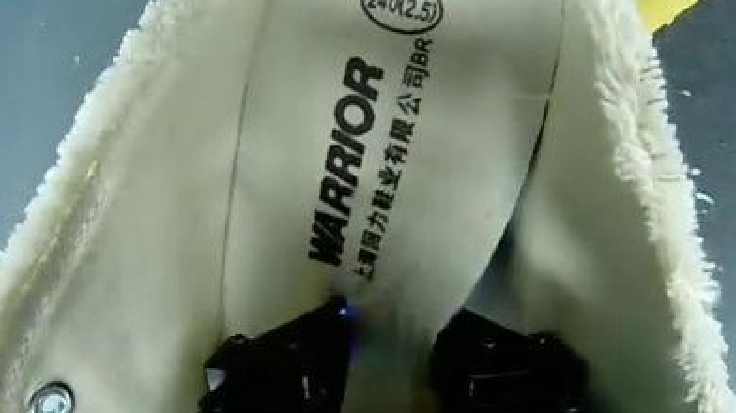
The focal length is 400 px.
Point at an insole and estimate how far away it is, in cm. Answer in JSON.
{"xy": [400, 76], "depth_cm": 8.2}
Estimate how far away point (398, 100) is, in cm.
8.4
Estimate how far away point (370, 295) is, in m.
0.096
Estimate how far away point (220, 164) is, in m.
0.085
